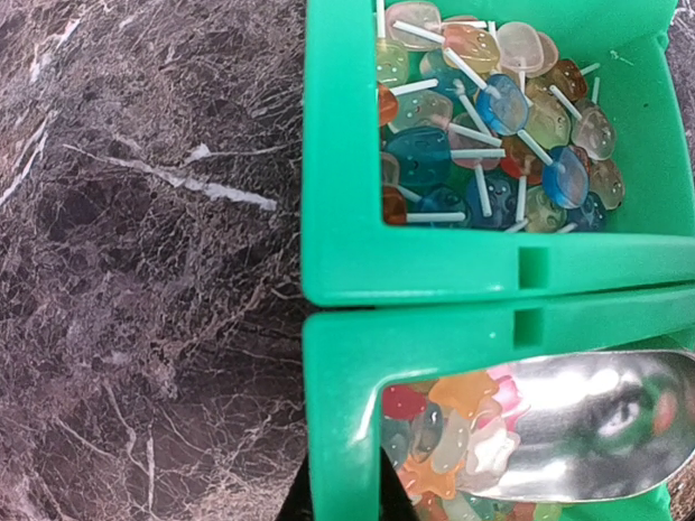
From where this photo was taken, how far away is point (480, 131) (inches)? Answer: It's 5.3 inches away.
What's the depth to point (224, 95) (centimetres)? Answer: Depth: 15.3 centimetres.
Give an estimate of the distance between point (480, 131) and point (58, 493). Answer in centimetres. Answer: Roughly 28.0 centimetres in a straight line.
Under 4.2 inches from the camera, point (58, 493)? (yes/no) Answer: No.
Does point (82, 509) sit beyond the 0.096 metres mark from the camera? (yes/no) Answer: Yes.
